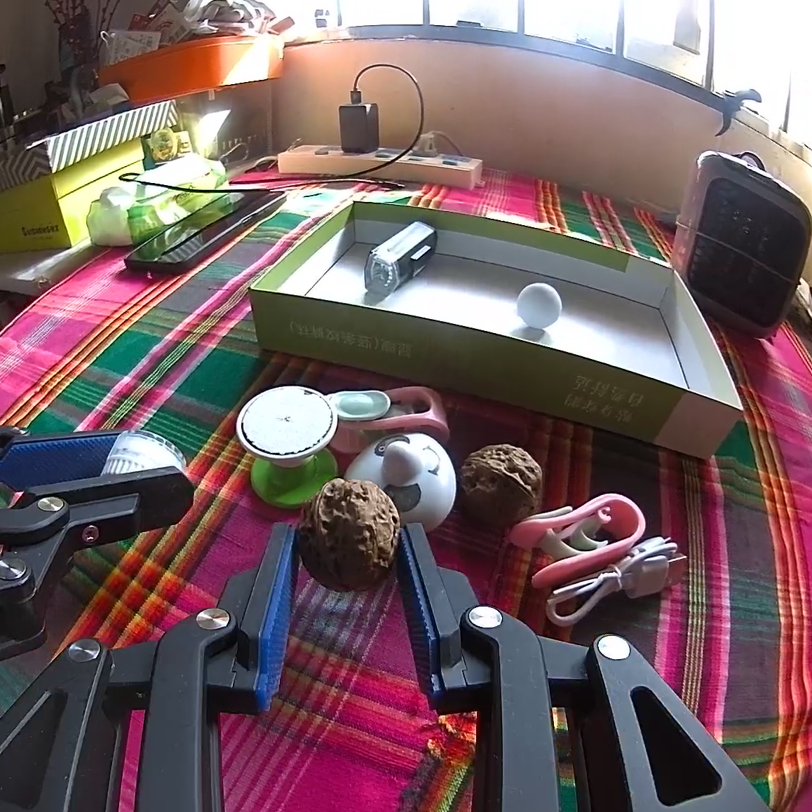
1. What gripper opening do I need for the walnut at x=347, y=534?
I'd say 1.0 inches.
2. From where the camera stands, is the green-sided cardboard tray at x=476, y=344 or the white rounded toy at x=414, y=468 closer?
The white rounded toy, I think.
